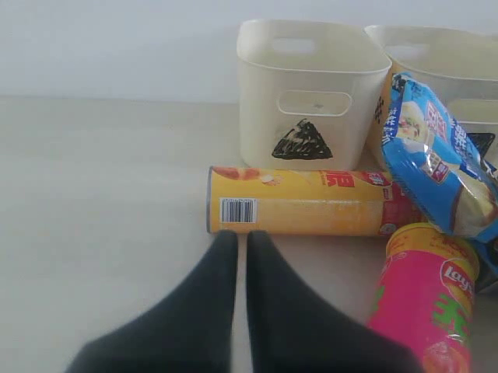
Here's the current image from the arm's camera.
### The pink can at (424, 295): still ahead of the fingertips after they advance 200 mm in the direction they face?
No.

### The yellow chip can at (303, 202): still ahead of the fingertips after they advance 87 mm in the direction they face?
Yes.

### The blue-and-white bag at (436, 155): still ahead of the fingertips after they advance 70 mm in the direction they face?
Yes.

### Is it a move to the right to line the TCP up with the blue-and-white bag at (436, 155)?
Yes.

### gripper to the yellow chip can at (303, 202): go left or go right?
Looks like right.

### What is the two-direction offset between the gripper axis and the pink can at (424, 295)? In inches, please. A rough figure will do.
The alignment correction needed for the pink can at (424, 295) in the tool frame is 4 in to the right and 4 in down.

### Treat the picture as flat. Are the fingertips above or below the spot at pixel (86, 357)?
The fingertips appear above the spot at pixel (86, 357) in the picture.

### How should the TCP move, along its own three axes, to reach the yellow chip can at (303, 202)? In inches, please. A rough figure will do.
Shift 2 in to the right, 3 in down and 8 in forward.

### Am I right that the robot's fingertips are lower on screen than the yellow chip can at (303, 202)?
Yes.

